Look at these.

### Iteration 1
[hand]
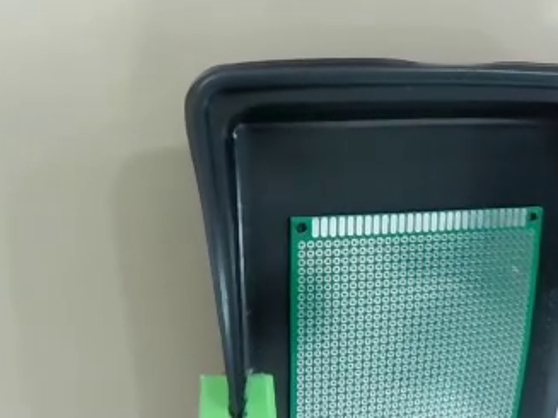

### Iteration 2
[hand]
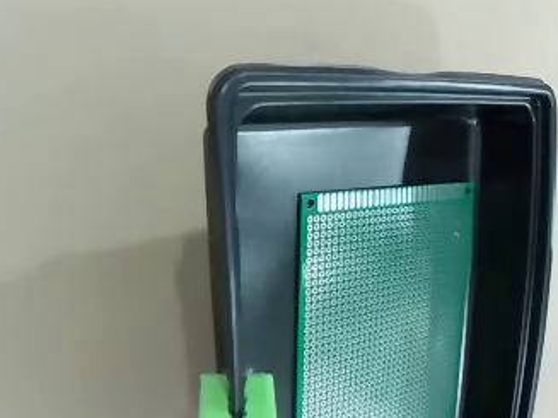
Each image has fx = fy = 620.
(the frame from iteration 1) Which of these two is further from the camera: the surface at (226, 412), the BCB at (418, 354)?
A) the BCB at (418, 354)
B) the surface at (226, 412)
A
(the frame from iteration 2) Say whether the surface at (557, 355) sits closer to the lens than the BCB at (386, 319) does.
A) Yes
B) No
B
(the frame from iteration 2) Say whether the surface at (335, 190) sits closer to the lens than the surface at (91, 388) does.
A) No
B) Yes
B
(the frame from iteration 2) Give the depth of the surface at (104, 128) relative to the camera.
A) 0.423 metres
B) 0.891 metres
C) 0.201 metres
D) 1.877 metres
C
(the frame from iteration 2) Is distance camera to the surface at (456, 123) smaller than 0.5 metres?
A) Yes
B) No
A
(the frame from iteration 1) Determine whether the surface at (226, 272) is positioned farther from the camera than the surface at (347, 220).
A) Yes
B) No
B
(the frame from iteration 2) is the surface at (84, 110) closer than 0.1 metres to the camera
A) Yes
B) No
B
